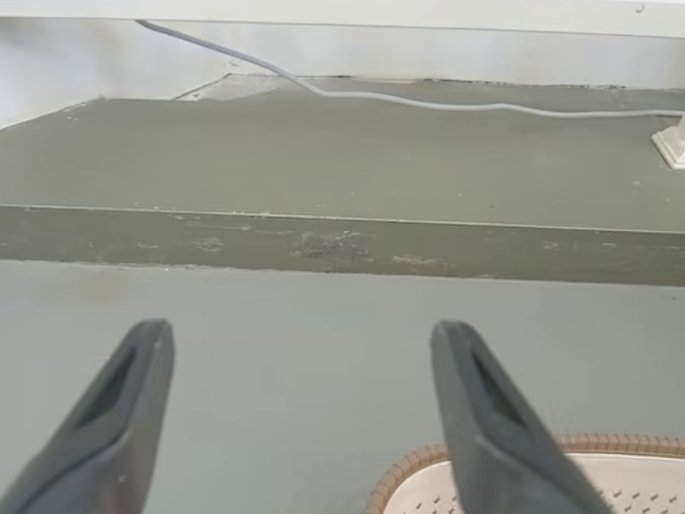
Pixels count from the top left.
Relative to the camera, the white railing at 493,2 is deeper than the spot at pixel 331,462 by 13.2cm.
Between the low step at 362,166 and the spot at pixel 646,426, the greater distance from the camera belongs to the low step at 362,166.
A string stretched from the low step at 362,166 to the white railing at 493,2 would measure 21.6cm.
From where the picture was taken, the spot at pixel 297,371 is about 63.2cm away.
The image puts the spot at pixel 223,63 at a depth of 91.9cm.
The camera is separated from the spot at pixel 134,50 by 85.8cm.
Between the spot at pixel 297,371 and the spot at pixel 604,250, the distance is 35.5cm.
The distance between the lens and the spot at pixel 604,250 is 72.7cm.
